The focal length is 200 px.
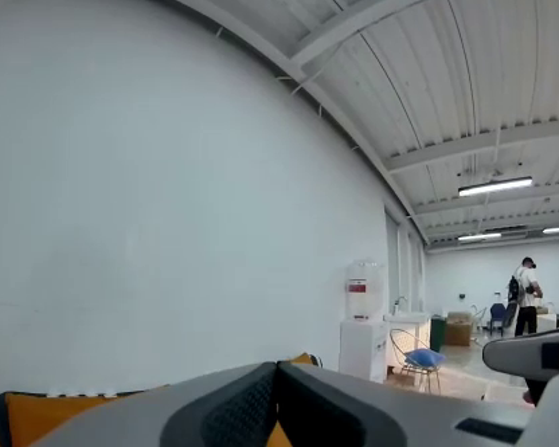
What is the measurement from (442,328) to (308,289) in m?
3.060

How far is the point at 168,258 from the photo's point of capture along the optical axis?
700mm

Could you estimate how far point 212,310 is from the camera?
2.507 ft

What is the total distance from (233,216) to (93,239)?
0.589 metres

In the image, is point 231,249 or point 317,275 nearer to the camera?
point 231,249

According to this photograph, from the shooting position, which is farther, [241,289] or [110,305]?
[241,289]

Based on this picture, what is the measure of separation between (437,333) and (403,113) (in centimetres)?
321.3

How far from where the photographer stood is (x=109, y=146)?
0.635m

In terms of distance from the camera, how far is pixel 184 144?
2.852 feet

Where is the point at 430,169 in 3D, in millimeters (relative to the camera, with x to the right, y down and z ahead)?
(2207, -869, 2668)

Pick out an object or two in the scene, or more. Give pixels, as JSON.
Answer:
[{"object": "standing person", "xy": [526, 294]}]

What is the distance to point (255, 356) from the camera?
839 millimetres

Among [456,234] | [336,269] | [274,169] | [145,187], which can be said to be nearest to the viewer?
[145,187]

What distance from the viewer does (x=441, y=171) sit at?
2635 mm

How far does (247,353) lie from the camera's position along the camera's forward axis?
813 mm

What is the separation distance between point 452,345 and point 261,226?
4.571 meters

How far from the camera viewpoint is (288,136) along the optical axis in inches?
57.18

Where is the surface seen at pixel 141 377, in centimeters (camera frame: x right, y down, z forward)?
(-48.7, 52.1, 49.1)
